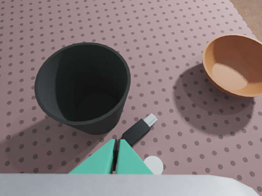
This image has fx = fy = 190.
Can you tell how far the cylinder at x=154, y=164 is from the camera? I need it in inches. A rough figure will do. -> Roughly 8in
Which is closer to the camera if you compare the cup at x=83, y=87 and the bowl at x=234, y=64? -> The cup
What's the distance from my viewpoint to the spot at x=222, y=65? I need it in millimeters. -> Roughly 283mm
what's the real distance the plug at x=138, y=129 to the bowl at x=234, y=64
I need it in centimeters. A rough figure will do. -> Roughly 18cm
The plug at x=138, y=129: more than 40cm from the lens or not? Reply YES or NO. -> NO
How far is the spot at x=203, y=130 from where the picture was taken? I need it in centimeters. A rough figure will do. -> Roughly 24cm
